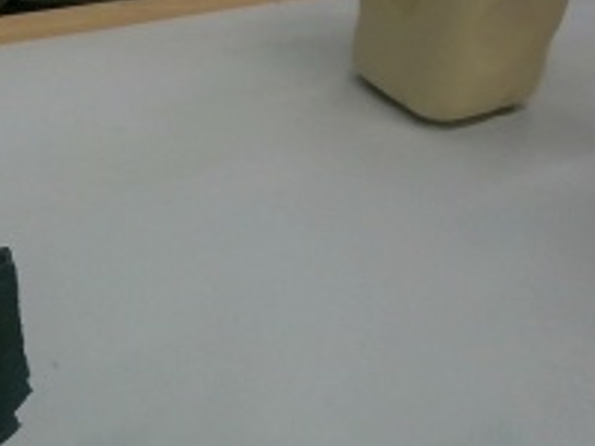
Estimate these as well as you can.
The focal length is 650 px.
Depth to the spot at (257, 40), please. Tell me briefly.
Its depth is about 15.8 in.
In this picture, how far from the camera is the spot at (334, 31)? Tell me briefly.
The spot at (334, 31) sits about 16.6 in away.
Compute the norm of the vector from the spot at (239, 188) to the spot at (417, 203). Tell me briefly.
That's roughly 3.0 in.
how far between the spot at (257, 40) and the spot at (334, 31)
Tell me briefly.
Looks like 2.1 in.
